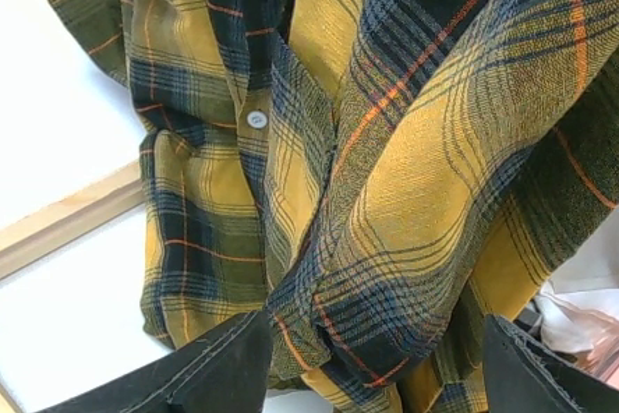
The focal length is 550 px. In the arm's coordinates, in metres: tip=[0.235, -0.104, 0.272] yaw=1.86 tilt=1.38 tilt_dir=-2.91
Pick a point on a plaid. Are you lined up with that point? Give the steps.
Plaid: pixel (470, 85)
Spot straight below the gripper: (342, 361)
Gap right in the picture ≈ 0.004 m
Gap up in the picture ≈ 0.034 m
Picture right, in the arm's axes = (cos(yaw), sin(yaw)) = (cos(1.86), sin(1.86)) = (-0.285, 0.958)
Picture up, in the arm's axes = (-sin(yaw), cos(yaw)) = (-0.958, -0.285)
Move = gap right * picture right + gap up * picture up = 0.004 * (-0.285, 0.958) + 0.034 * (-0.958, -0.285) = (-0.034, -0.006) m
Target = tip + move = (0.235, -0.104) + (-0.034, -0.006) = (0.201, -0.110) m
Distance to move = sqrt((-0.034)^2 + (-0.006)^2) = 0.035 m
Lined up (within 0.02 m)? 0.035 >= 0.02, so no
